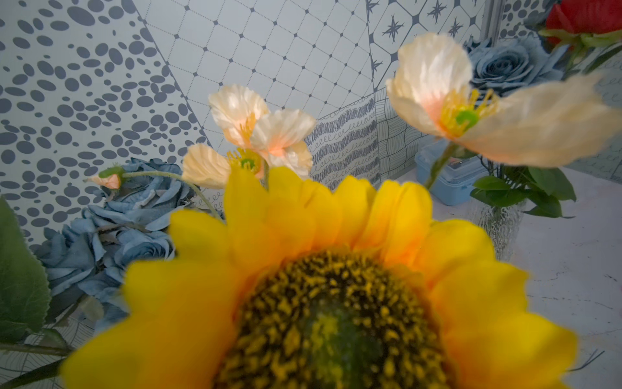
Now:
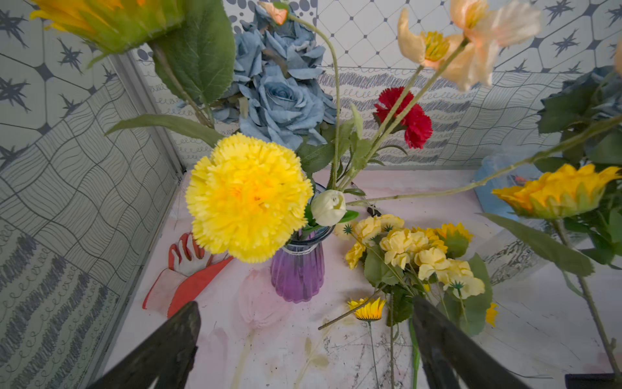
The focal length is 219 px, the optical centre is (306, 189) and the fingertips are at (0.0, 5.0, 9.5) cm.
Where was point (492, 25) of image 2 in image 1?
[262, 140]
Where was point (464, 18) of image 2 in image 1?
[241, 139]
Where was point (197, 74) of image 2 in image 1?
[7, 311]
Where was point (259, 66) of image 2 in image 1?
[100, 248]
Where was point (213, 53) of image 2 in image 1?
[14, 282]
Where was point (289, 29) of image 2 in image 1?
[135, 184]
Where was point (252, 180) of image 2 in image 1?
out of view
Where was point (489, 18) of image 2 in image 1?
[257, 133]
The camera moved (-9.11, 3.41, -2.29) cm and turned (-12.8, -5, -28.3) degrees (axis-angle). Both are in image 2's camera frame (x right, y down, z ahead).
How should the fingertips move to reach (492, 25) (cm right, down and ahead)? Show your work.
Match in image 1: (262, 140)
Lens distortion: small
Without the rotation = (262, 140) rotated by (12.8, 5, 28.3) degrees = (321, 76)
Parallax in x = 321 − 492 = -171 px
Pixels from centre = 321 − 306 = 15 px
Depth = (focal length × move right − pixels from centre × move ahead) ÷ parallax = (219 × (-9.11) − 15 × (-2.29)) ÷ (-171) = (-1995.09 − (-34.35)) ÷ (-171) = -1960.74 ÷ (-171) = 11.5 cm
Right of the camera ≈ 9.8 cm
Down from the camera ≈ -8.1 cm
From the fingertips = (right, down, depth) − fingertips = (9.8, -8.1, 11.5) − (0.0, 5.0, 9.5) = (9.8, -13.1, 2.0) cm
Between the fingers? no
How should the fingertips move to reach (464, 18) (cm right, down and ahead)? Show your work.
Match in image 1: (241, 139)
Lens distortion: small
Without the rotation = (241, 139) rotated by (12.8, 5, 28.3) degrees = (302, 64)
Parallax in x = 302 − 464 = -162 px
Pixels from centre = 302 − 306 = -4 px
Depth = (focal length × move right − pixels from centre × move ahead) ÷ parallax = (219 × (-9.11) − (-4) × (-2.29)) ÷ (-162) = (-1995.09 − 9.16) ÷ (-162) = -2004.25 ÷ (-162) = 12.4 cm
Right of the camera ≈ 9.0 cm
Down from the camera ≈ -9.1 cm
From the fingertips = (right, down, depth) − fingertips = (9.0, -9.1, 12.4) − (0.0, 5.0, 9.5) = (9.0, -14.1, 2.9) cm
Between the fingers? no
